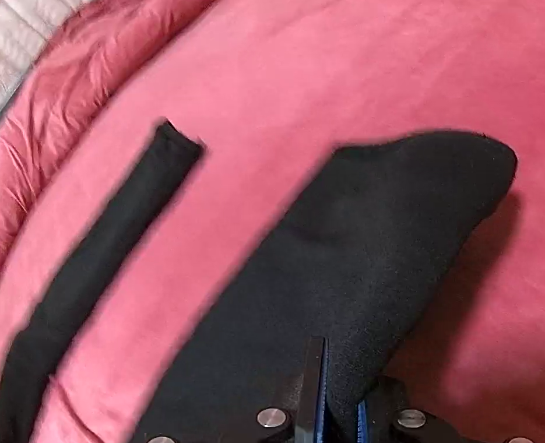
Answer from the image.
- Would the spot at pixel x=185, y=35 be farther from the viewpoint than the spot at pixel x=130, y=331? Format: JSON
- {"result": true}
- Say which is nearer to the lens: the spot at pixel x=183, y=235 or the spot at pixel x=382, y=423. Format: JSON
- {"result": "spot at pixel x=382, y=423"}
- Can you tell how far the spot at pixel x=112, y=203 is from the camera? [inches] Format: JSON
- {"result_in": 16.3}
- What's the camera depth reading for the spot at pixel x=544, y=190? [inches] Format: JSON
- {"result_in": 6.1}
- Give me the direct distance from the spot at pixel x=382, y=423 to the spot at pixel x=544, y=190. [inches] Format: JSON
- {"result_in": 6.4}
